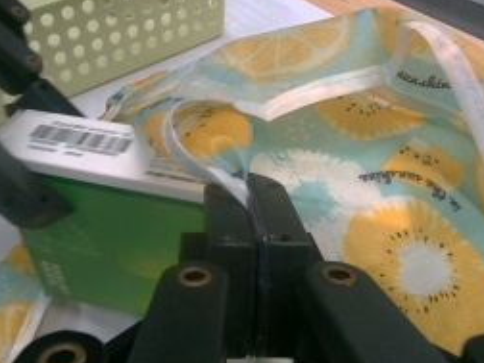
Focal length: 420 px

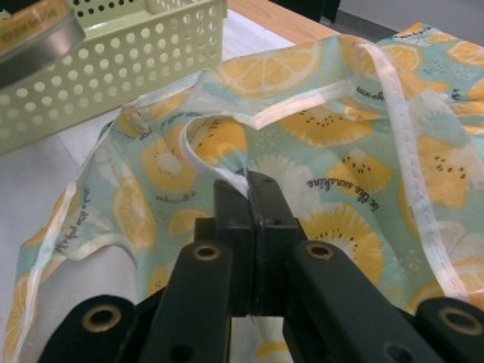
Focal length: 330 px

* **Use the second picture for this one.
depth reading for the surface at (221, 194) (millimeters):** 110
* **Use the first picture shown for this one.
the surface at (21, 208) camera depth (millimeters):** 137
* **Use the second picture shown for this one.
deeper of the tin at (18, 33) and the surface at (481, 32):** surface at (481, 32)
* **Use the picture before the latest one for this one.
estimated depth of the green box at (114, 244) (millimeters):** 160
